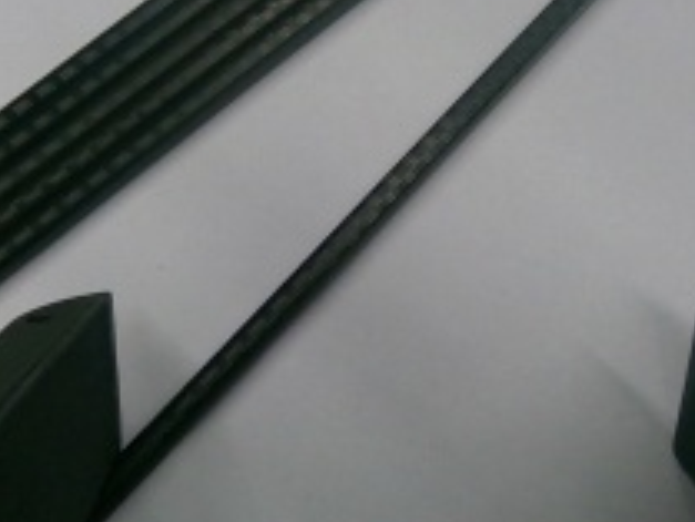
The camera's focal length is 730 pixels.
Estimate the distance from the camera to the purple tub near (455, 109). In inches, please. The camera can't see the purple tub from here.
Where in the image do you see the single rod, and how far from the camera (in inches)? (407, 164), 4.9 inches
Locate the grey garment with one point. I don't see any grey garment in this image.
